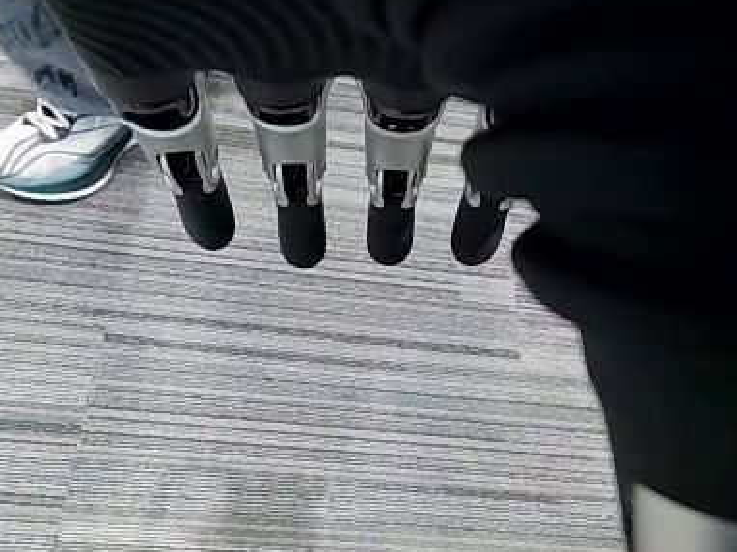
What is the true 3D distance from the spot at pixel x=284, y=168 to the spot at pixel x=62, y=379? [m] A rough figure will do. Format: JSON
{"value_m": 0.41}
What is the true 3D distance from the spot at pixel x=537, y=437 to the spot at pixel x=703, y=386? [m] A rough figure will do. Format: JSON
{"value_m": 0.53}
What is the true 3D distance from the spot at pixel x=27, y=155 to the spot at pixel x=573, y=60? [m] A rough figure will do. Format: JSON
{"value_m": 0.63}
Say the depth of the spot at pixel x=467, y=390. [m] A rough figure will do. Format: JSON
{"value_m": 0.56}
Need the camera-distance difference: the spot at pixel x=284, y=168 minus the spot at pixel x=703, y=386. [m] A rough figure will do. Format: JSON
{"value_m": 0.12}
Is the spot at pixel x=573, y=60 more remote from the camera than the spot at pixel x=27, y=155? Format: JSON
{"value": false}
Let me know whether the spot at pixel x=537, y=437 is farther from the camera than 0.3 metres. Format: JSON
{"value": true}
